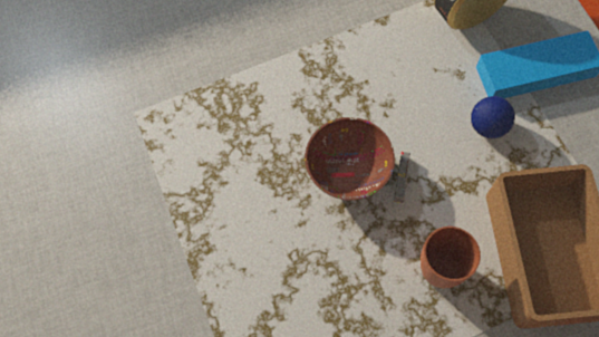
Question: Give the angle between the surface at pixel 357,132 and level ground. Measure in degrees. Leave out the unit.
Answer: 59

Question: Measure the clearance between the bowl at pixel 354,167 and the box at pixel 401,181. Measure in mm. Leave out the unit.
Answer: 15

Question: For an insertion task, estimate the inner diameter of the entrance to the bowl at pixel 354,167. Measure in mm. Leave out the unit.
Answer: 82

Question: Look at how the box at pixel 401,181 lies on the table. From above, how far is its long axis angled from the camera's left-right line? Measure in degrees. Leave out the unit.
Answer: 79

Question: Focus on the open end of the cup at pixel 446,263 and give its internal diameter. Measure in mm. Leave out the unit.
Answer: 45

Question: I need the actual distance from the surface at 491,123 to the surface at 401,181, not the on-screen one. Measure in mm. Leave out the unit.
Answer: 103

